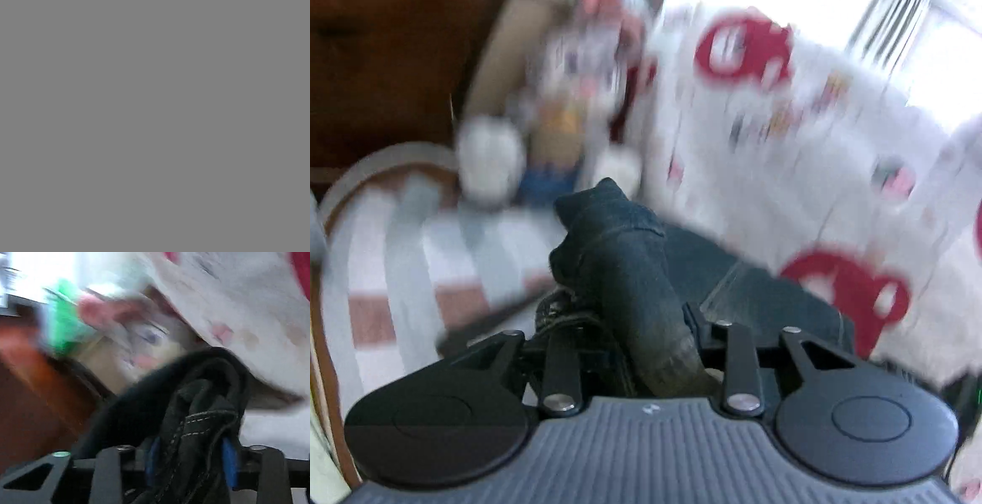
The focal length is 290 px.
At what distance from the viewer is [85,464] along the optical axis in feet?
0.29

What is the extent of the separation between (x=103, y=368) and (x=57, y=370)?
0.13 meters

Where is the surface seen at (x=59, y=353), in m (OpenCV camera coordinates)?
(-0.266, -0.066, 0.761)

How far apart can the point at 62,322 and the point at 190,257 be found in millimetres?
408

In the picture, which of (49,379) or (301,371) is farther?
(49,379)

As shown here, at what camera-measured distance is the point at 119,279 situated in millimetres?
733

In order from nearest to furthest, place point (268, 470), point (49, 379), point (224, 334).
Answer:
point (268, 470) < point (224, 334) < point (49, 379)

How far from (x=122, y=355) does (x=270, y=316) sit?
1.249 feet

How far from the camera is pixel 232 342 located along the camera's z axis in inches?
18.52

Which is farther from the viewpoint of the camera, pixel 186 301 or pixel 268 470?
pixel 186 301

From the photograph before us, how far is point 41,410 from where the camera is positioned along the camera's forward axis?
0.60 meters

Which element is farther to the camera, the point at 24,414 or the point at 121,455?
the point at 24,414

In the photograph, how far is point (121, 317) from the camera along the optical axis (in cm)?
65.0

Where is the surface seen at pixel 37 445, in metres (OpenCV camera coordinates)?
(-0.272, 0.153, 0.607)

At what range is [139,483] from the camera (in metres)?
0.10

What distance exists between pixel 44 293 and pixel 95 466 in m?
0.76

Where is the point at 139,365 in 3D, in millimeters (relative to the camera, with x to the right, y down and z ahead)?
(-34, -28, 631)

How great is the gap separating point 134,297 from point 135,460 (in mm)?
611

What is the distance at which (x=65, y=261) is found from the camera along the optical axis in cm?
94.2

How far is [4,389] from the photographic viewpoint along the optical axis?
0.56 metres

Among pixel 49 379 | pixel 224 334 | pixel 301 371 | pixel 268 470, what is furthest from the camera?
pixel 49 379

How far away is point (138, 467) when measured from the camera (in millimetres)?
94

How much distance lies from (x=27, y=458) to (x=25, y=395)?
151 millimetres
